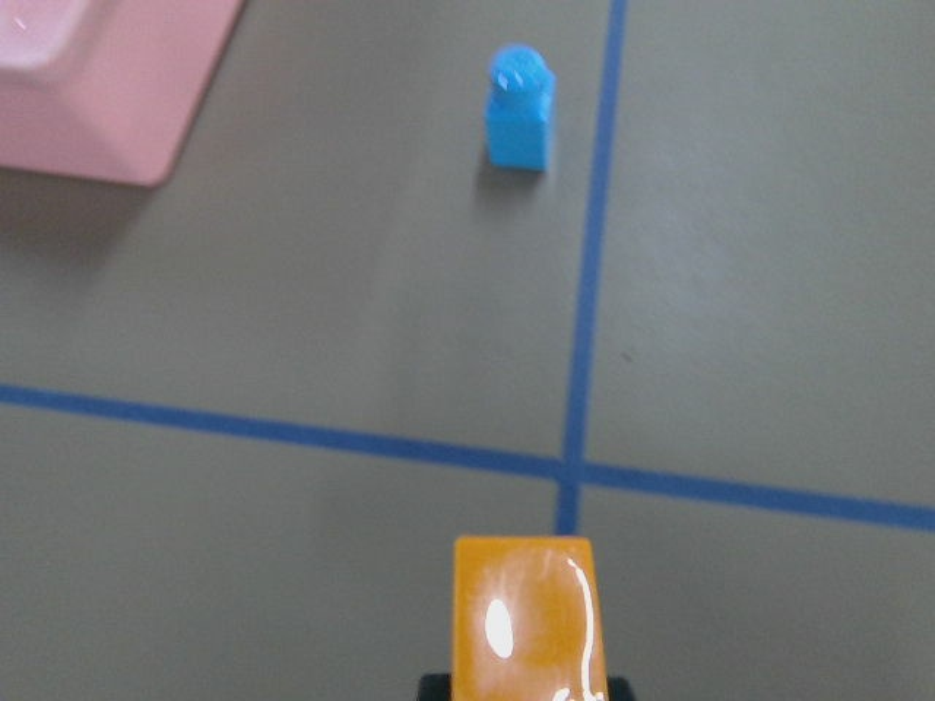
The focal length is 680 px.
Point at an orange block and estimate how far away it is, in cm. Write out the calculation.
Pixel: (523, 573)
Edge pixels: (455, 619), (599, 619)
Size in the image = 599 − 455 = 144 px
Physical size ≈ 3.1 cm
Distance from the camera = focal length × physical size ÷ size in the image = 680 × 3.1 ÷ 144 = 14.6 cm
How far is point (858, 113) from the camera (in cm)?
35.5
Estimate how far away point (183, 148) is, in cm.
39.7
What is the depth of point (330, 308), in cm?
34.4
